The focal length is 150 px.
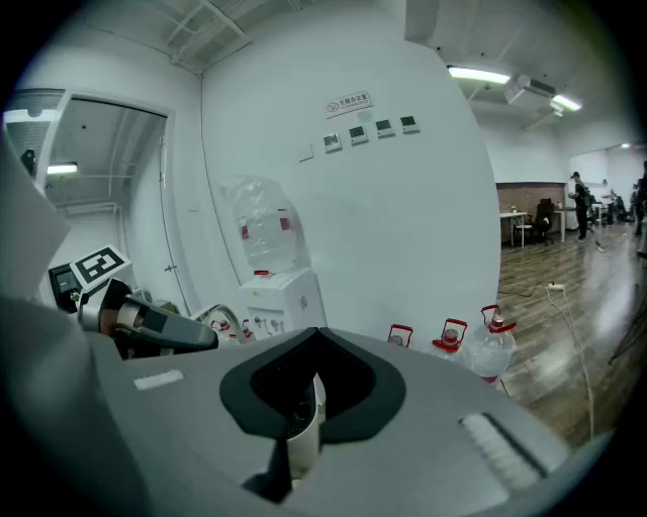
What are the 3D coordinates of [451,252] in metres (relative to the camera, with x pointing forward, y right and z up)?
(0.606, 0.604, 0.014)

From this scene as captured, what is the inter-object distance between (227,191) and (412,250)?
0.879m

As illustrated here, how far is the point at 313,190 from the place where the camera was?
0.735 metres

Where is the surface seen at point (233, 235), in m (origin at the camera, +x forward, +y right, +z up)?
(0.939, -0.619, 0.137)

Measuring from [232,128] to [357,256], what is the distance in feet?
3.965

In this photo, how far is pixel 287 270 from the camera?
709 mm

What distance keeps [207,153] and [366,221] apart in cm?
127.9

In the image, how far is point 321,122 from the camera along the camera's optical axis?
0.639m

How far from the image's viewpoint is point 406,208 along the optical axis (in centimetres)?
63.1

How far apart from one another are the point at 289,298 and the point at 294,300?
0.116 ft

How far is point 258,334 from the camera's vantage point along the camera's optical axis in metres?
0.661

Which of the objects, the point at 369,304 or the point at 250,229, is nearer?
the point at 250,229

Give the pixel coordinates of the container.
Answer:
(303,408)

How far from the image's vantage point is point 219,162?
0.860 metres

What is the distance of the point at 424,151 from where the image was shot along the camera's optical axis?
54.6cm

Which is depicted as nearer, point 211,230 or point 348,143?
point 348,143

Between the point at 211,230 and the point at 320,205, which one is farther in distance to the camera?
the point at 211,230

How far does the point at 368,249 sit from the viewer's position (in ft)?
2.368
